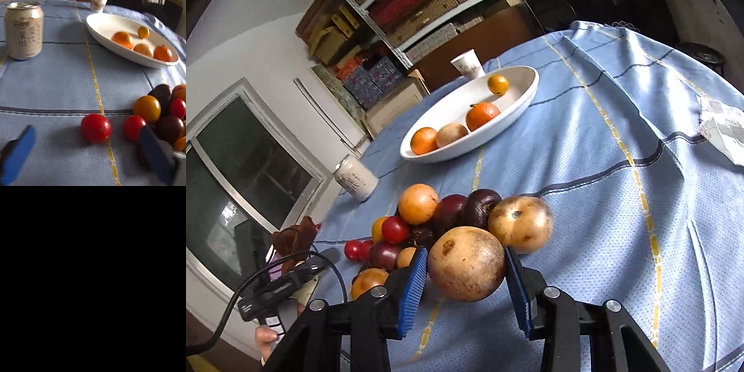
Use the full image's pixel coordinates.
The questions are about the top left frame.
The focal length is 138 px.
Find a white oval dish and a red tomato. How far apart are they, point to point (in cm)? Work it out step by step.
White oval dish: pixel (104, 27), depth ≈ 35.5 cm
Red tomato: pixel (96, 128), depth ≈ 12.7 cm
Gap across the image ≈ 21.4 cm
Depth gap = 35.5 - 12.7 = 22.8 cm
Total distance = sqrt(gap across the image^2 + depth gap^2) = sqrt(21.4^2 + 22.8^2) = 31.3 cm
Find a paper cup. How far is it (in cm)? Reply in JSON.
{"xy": [99, 0], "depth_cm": 45.9}
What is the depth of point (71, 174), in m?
0.113
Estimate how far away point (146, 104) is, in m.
0.156
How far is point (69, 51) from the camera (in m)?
0.253
